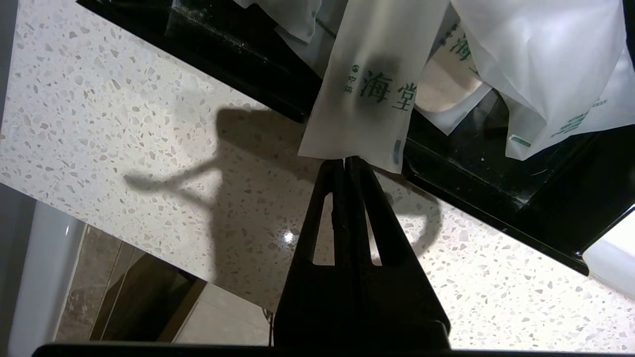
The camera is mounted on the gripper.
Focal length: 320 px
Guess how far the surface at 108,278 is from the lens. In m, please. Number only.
0.560
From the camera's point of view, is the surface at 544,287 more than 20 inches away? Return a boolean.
False
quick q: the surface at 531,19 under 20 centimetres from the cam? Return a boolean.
True
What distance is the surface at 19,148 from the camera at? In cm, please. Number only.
18.6
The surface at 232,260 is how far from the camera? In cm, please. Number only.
20.4
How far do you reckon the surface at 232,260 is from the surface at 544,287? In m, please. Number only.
0.190
